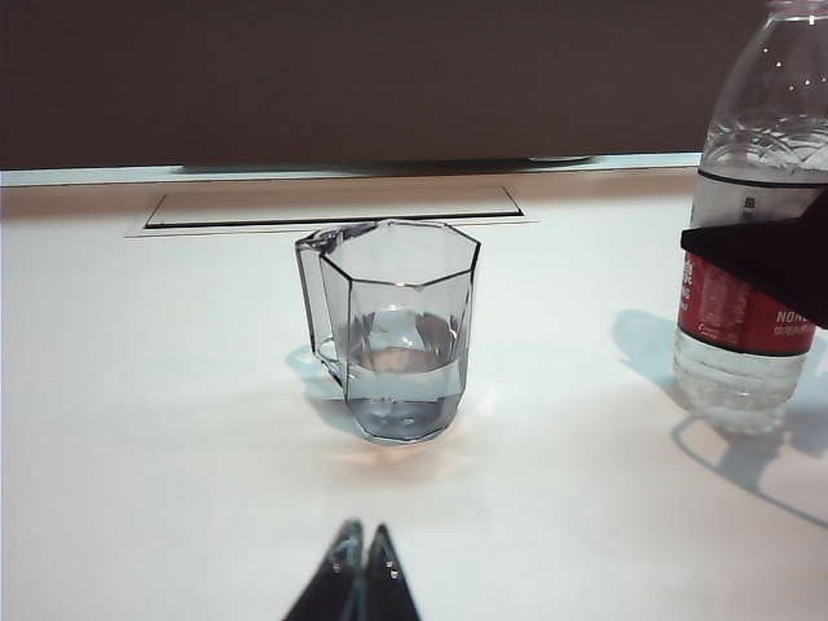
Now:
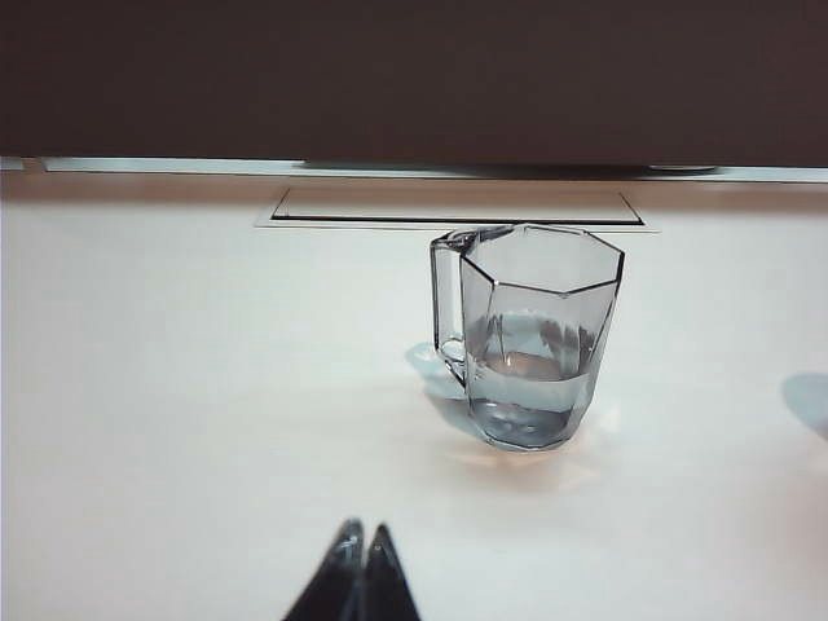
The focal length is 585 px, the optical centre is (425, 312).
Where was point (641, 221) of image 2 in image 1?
[520, 212]
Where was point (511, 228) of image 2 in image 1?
[375, 224]
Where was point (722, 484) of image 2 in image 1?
[588, 455]
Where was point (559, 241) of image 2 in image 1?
[422, 235]
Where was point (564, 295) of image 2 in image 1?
[419, 288]
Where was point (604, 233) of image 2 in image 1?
[482, 225]
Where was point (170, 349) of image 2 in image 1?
[26, 376]
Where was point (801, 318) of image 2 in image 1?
[661, 293]
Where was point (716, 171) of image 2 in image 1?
[592, 160]
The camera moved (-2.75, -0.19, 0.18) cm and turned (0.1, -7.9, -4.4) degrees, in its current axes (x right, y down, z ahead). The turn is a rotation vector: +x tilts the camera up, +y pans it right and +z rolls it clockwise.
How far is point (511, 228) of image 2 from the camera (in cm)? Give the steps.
Same point in image 1: (375, 224)
Lens distortion: small
Without the rotation = (375, 224) rotated by (-0.1, 7.9, 4.4) degrees = (463, 225)
Shift in x = 463 - 511 = -48 px
Pixels from centre = 463 - 425 = 38 px
Depth = (focal length × move right - pixels from centre × move ahead) / shift = (585 × (-2.75) - 38 × 0.18) / (-48) = (-1608.75 - 6.84) / (-48) = -1615.59 / (-48) = 33.7 cm
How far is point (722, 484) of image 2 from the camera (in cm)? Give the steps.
Same point in image 1: (588, 455)
Lens distortion: small
Without the rotation = (588, 455) rotated by (-0.1, 7.9, 4.4) degrees = (667, 479)
Shift in x = 667 - 722 = -55 px
Pixels from centre = 667 - 425 = 242 px
Depth = (focal length × move right - pixels from centre × move ahead) / shift = (585 × (-2.75) - 242 × 0.18) / (-55) = (-1608.75 - 43.56) / (-55) = -1652.31 / (-55) = 30.0 cm
